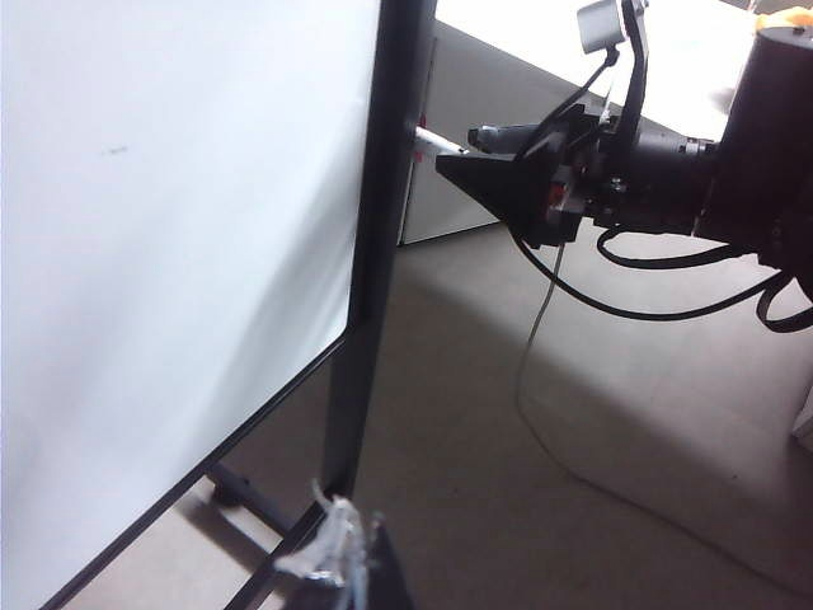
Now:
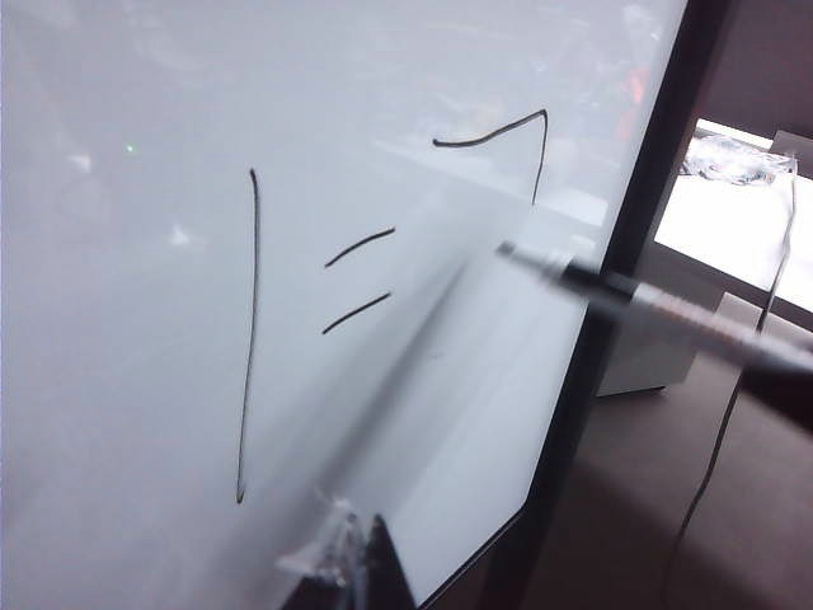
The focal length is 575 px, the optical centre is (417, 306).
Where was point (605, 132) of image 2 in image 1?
out of view
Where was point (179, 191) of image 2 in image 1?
out of view
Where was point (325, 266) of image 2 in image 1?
out of view
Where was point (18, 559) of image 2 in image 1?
out of view
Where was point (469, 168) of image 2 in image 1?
out of view
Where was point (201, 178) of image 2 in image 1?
out of view
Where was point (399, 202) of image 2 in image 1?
out of view
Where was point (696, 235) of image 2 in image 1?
[540, 42]
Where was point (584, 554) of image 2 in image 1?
[453, 374]
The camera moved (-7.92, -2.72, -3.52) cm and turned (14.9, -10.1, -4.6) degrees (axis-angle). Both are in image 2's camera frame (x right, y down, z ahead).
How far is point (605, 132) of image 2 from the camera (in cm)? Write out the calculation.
Match in image 1: out of view, so can't triangulate
Estimated depth ~ 30.6 cm
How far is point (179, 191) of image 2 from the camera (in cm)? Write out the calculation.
Match in image 1: out of view, so can't triangulate
Estimated depth ~ 14.3 cm
